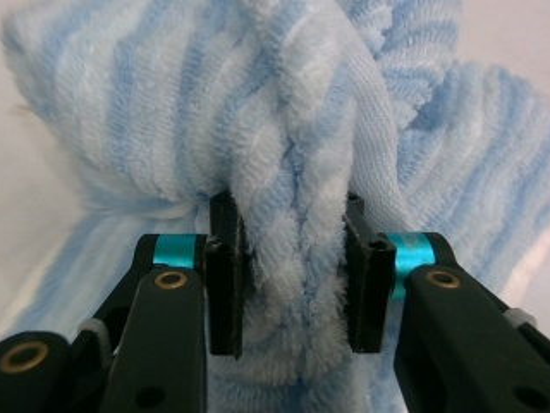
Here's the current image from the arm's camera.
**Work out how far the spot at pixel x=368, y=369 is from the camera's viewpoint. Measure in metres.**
0.09 m.

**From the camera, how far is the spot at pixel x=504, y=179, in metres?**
0.12 m.

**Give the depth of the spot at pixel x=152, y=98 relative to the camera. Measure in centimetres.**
9 cm.

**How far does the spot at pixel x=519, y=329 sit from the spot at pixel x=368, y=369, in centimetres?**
3 cm.

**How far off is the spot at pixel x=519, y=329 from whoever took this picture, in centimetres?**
7 cm.

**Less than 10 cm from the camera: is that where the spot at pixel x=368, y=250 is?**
Yes.

